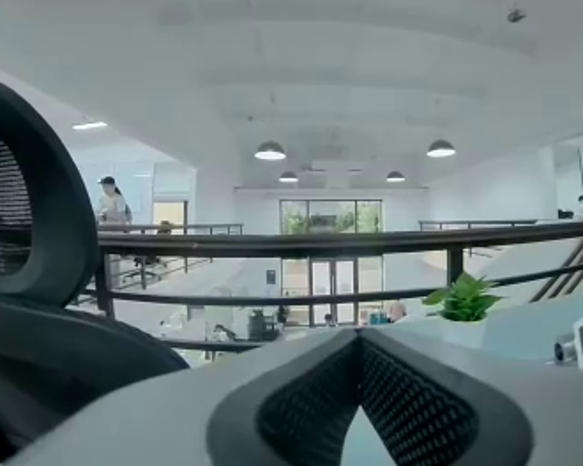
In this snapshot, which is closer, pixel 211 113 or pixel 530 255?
pixel 530 255

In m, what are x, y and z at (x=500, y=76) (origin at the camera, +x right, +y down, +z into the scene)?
(3.567, -2.733, 3.263)

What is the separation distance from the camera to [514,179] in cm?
366.6

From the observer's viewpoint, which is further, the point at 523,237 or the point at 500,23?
the point at 500,23

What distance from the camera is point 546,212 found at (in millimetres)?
3088

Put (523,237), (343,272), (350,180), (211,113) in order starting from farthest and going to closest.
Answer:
(343,272)
(350,180)
(211,113)
(523,237)

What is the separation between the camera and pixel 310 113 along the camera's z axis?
17.509 ft

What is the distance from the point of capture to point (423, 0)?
2219 mm

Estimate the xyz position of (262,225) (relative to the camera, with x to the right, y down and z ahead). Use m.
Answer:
(-0.725, -0.192, 6.730)

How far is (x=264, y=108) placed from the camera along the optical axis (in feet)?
17.36

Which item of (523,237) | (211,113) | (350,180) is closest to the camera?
(523,237)

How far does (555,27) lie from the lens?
71.04 inches

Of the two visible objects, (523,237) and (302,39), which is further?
(302,39)

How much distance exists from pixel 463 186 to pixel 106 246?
19.945 ft

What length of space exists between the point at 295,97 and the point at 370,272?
565.0cm

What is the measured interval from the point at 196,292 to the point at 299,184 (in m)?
3.38

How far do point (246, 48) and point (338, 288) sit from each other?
6.89 meters

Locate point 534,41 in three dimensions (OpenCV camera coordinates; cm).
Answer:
(337.0, -275.1, 222.9)

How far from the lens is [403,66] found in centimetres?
355.6

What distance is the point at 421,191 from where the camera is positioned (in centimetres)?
581.6

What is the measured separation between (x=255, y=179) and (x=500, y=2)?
6.00 metres

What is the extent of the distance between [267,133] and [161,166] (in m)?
2.46

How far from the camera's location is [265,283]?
8387mm
